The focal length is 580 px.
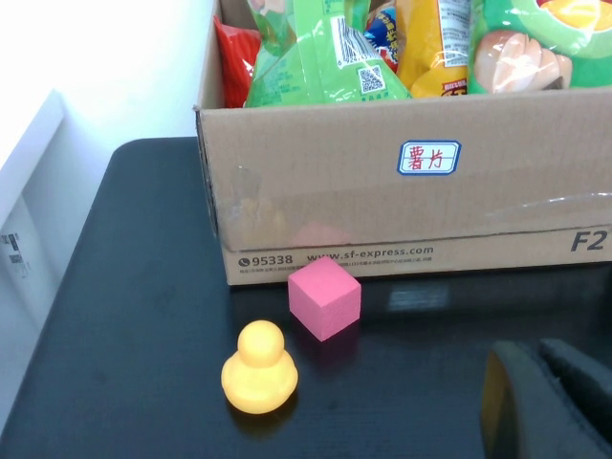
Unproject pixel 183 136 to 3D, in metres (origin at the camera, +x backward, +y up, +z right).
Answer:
(-0.766, 0.134, -0.158)

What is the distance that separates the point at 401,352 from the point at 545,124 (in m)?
0.185

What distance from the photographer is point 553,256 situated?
0.478 meters

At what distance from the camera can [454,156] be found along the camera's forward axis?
0.397m

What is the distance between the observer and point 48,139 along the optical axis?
68.0cm

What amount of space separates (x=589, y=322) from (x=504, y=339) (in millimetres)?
69

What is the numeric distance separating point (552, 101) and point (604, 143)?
0.058m

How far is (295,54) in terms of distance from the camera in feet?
1.396

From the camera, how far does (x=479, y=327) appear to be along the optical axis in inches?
17.24

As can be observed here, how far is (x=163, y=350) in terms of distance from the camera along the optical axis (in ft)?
1.403

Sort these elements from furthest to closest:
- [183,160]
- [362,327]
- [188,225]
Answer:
[183,160]
[188,225]
[362,327]

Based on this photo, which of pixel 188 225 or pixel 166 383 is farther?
pixel 188 225

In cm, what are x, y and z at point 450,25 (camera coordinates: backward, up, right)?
(-47.1, 17.2, 12.0)

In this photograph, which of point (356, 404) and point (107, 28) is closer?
point (356, 404)

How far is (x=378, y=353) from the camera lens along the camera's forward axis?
1.380 feet

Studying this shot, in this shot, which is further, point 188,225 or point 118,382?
point 188,225

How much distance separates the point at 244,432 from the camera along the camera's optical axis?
371 mm

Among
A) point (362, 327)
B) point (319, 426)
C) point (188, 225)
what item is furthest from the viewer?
point (188, 225)

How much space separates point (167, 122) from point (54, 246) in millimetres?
273

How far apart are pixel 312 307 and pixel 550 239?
20.0 cm

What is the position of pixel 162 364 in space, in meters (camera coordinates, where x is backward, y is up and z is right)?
(-0.417, -0.092, -0.101)

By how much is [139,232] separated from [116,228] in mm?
24

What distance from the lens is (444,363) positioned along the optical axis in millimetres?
412
